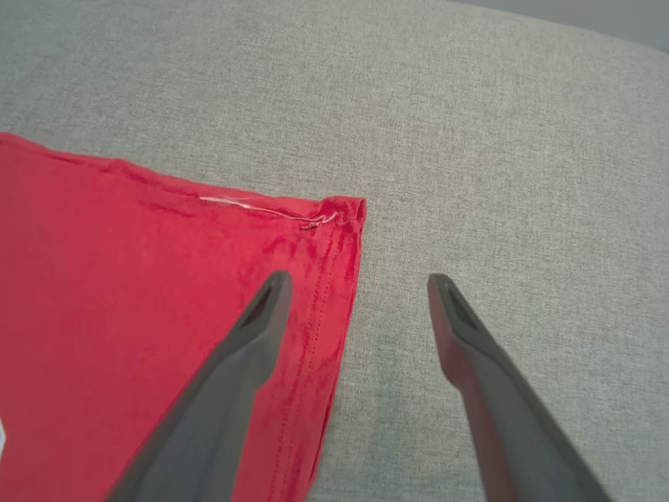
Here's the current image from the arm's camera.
Measured from the camera, the farther of the garment @ (75, 265) and the spot at (656, 137) is the spot at (656, 137).
The camera sees the spot at (451, 457) at a depth of 6.3 inches.
The spot at (477, 79) lies at a distance from the garment @ (75, 265) of about 10.5 inches.
The 3D distance between the spot at (647, 161) and the spot at (451, 457) comes to 9.2 inches.
From the look of it, the spot at (13, 450) is 6.1 inches from the camera.
The depth of the spot at (96, 477) is 6.0 inches.
The distance between the lens and the spot at (477, 79) is 9.0 inches.
distance from the spot at (385, 171) to the spot at (96, 477) is roughly 8.2 inches
